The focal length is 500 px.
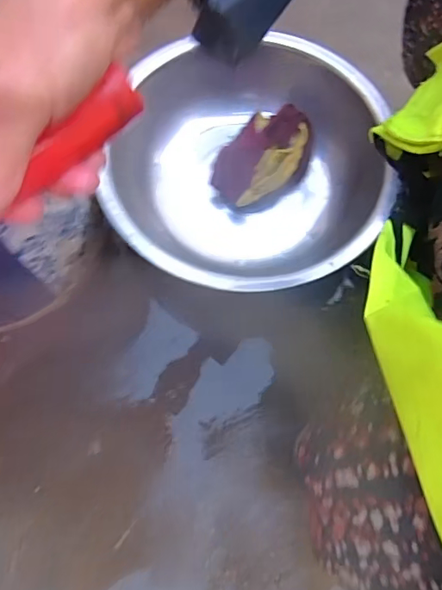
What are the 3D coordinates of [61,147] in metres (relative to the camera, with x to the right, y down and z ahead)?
(-0.070, -0.067, 0.215)

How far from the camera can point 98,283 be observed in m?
0.715

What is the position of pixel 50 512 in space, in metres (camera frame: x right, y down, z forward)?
(-0.183, 0.223, 0.627)

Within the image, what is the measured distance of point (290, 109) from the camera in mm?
724

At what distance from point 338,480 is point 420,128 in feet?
0.596

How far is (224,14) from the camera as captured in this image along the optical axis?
0.204 meters

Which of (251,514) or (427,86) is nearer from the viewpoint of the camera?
(427,86)

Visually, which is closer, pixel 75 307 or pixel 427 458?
pixel 427 458

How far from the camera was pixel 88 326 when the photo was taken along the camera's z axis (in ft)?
2.330

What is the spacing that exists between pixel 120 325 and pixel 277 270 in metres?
0.237

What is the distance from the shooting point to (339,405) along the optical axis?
62.5cm

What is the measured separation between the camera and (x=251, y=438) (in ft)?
2.077

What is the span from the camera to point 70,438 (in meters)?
0.668

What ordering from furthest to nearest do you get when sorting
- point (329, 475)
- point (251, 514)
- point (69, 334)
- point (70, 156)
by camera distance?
point (69, 334), point (251, 514), point (329, 475), point (70, 156)

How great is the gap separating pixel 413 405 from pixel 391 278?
66mm

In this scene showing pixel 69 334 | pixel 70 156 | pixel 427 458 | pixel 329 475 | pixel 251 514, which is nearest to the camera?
pixel 427 458

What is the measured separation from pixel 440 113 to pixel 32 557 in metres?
0.594

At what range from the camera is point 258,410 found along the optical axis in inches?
25.04

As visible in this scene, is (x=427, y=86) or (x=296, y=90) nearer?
(x=427, y=86)

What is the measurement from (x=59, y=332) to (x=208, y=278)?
9.74 inches

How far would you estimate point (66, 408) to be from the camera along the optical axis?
0.680m

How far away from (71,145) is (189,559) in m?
0.519

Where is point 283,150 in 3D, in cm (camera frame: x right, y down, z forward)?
(9.2, -21.8, 70.0)
